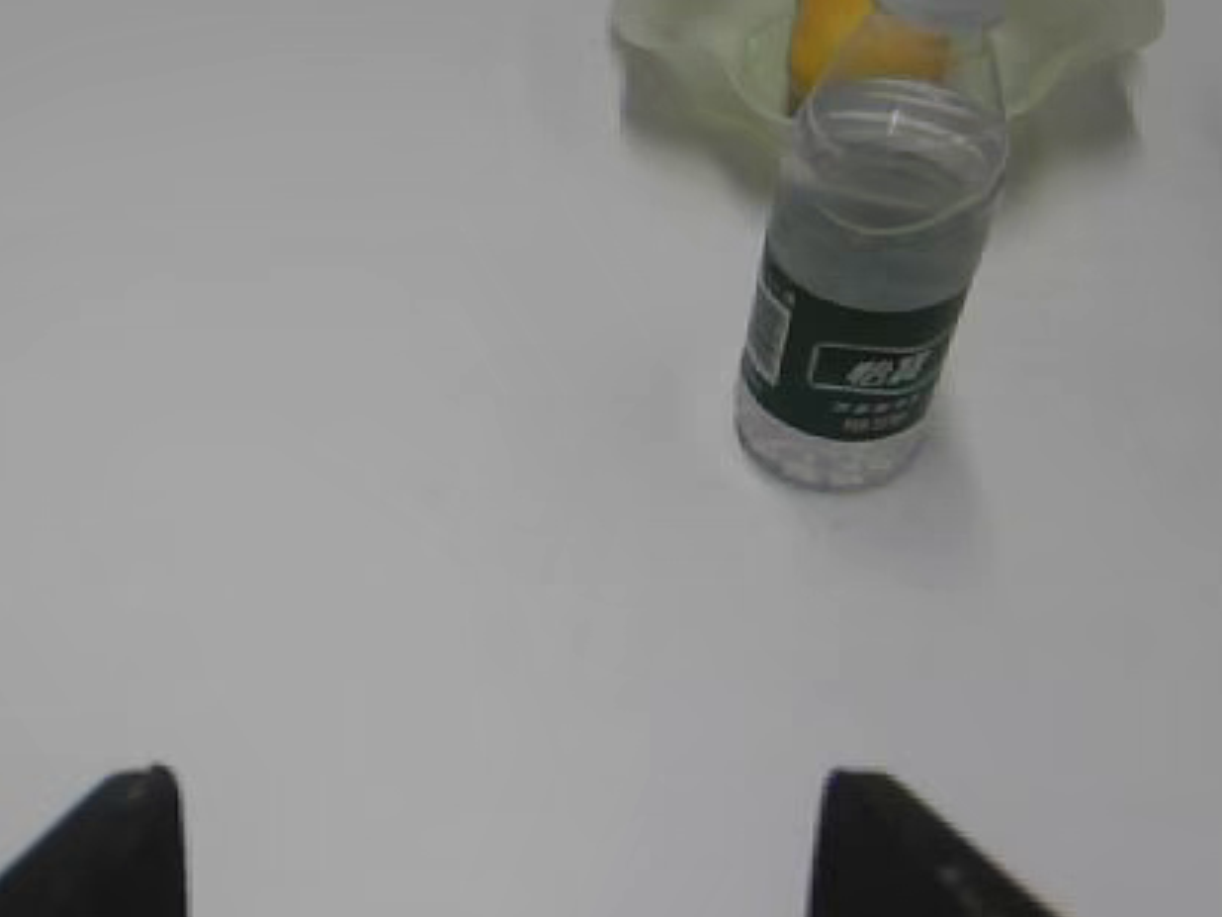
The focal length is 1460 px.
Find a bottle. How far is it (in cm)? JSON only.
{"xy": [897, 149], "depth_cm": 36.2}
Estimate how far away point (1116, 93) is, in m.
0.58
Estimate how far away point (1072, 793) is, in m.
0.38
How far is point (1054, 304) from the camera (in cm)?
50.3
